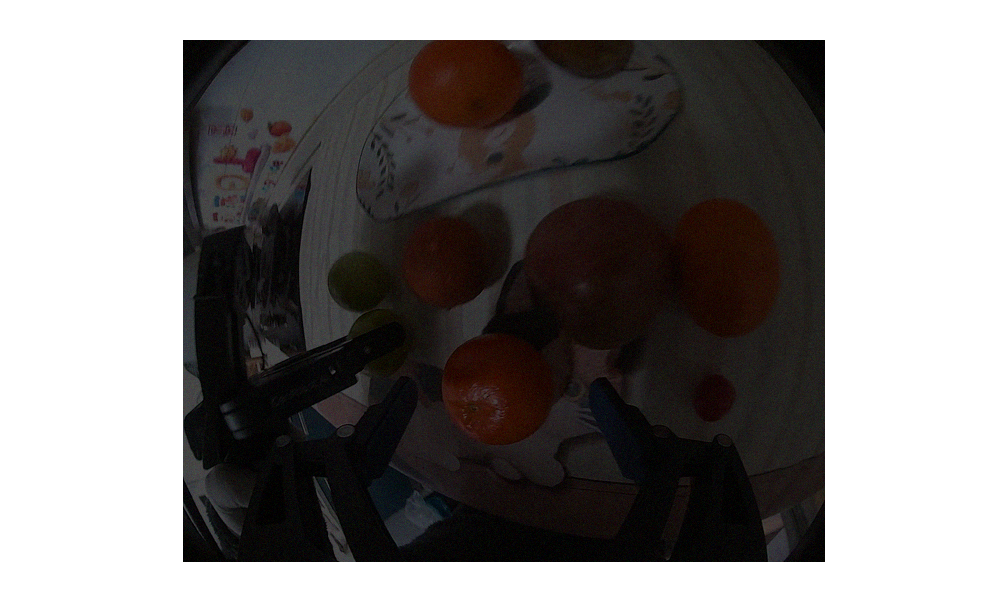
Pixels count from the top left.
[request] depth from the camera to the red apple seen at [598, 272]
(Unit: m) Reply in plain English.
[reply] Its depth is about 0.079 m.
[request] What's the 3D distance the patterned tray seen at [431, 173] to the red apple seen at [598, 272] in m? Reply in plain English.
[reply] It comes to 0.160 m.
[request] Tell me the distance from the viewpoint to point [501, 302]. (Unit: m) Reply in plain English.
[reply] The camera is 0.161 m from point [501, 302].
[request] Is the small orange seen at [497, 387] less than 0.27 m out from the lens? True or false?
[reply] true
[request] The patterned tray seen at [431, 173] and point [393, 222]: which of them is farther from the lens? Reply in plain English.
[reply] My answer is point [393, 222].
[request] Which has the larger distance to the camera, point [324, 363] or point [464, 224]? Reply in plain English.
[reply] Point [464, 224], by depth.
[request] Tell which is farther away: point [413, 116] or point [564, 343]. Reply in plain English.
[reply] Point [413, 116] lies farther out.
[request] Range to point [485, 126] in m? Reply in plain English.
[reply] Around 0.146 m.
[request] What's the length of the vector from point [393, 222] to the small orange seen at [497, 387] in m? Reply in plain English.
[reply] They're about 0.179 m apart.
